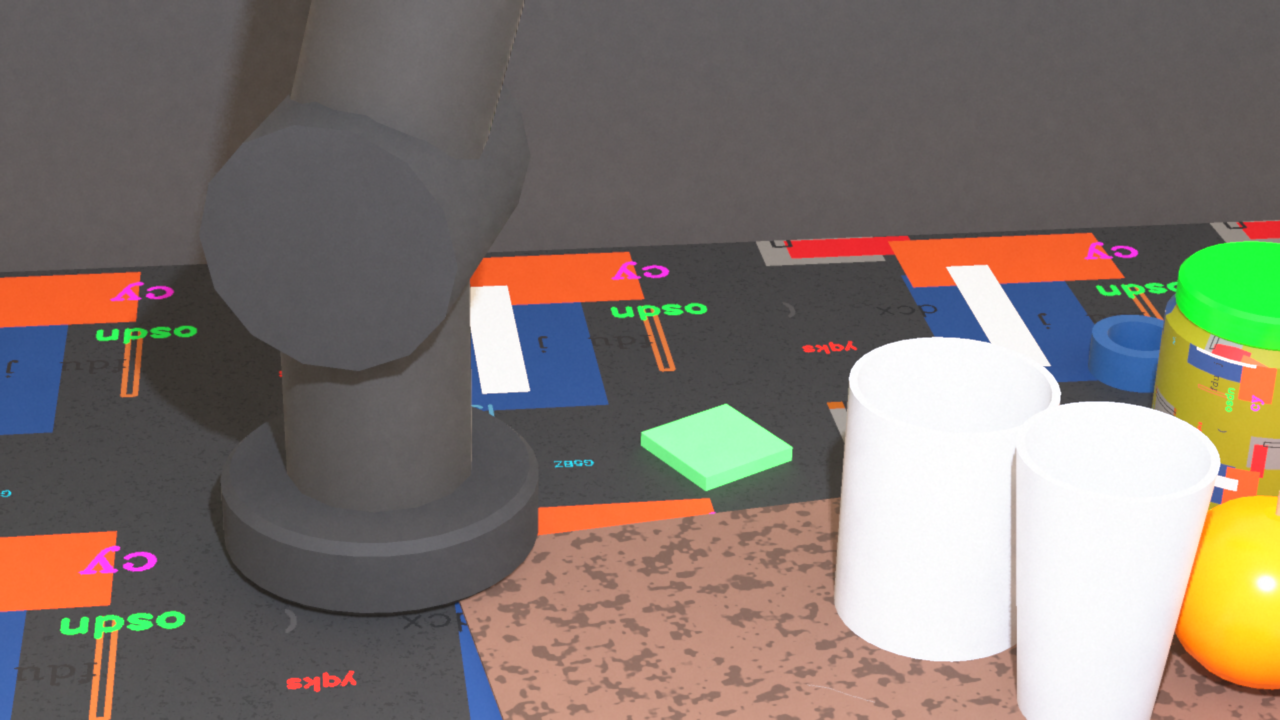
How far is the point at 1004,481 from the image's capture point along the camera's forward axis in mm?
929

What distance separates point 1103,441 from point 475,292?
1.414ft

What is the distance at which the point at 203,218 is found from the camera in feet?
3.026

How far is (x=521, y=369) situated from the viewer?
1.181 metres

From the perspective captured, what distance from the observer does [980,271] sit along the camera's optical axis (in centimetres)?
129.3

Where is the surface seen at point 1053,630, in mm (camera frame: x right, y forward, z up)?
(154, 896, -101)

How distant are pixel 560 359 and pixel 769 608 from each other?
24.1 centimetres

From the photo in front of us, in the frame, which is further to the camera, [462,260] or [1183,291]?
[1183,291]

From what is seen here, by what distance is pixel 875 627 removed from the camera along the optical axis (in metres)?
0.969

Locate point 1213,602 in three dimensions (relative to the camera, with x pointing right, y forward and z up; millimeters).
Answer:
(220, 921, -93)

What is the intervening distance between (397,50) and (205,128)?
0.523 m

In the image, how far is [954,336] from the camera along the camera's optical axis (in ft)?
4.014

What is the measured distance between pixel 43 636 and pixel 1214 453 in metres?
0.467

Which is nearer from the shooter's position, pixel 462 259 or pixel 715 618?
pixel 462 259

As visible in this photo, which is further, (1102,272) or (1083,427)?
(1102,272)

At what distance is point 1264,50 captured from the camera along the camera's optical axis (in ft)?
4.799

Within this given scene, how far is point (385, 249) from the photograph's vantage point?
0.912 m
